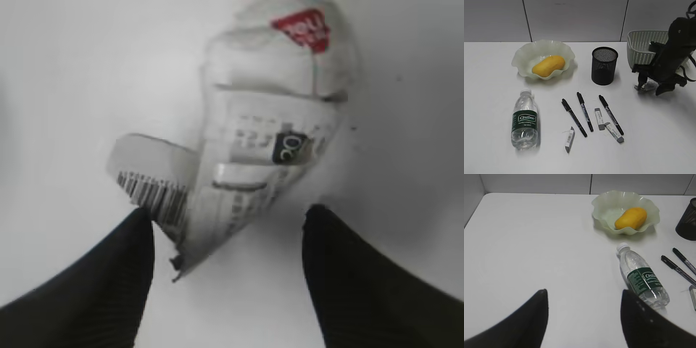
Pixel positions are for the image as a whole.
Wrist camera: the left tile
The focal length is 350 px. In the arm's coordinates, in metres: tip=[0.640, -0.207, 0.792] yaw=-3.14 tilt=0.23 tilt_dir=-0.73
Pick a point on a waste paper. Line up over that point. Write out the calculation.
Waste paper: at (253, 129)
Spot straight below the gripper: (232, 229)
Offset right in the image ≈ 0.007 m
Offset up in the image ≈ 0.035 m
Image right, in the arm's axes = (cos(yaw), sin(yaw)) = (cos(-3.14), sin(-3.14)) = (-1.000, -0.002)
Image up, in the arm's axes = (-sin(yaw), cos(yaw)) = (0.002, -1.000)
Move = offset right * image right + offset up * image up = 0.007 * (-1.000, -0.002) + 0.035 * (0.002, -1.000) = (-0.007, -0.035) m
Goal = tip + move = (0.640, -0.207) + (-0.007, -0.035) = (0.633, -0.242) m
Distance to move = sqrt((-0.007)^2 + (-0.035)^2) = 0.036 m
Lined up before moving (within 0.02 m)? 0.036 >= 0.02, so no
